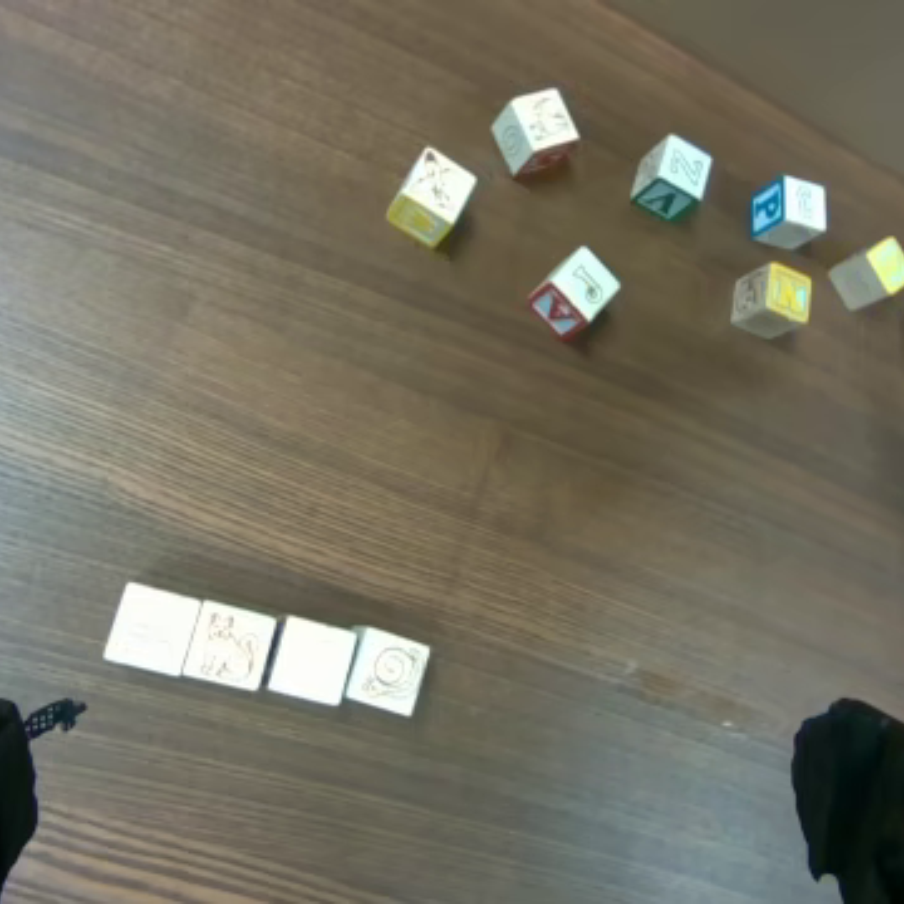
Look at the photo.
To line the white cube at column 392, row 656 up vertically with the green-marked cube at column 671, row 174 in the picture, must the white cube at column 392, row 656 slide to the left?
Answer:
no
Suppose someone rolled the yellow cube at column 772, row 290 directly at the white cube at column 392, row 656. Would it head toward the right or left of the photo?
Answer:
left
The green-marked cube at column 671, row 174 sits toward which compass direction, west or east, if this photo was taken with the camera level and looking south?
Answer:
west
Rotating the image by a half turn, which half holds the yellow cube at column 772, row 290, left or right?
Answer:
left
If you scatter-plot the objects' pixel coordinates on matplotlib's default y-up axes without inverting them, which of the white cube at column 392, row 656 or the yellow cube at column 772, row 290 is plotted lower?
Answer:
the yellow cube
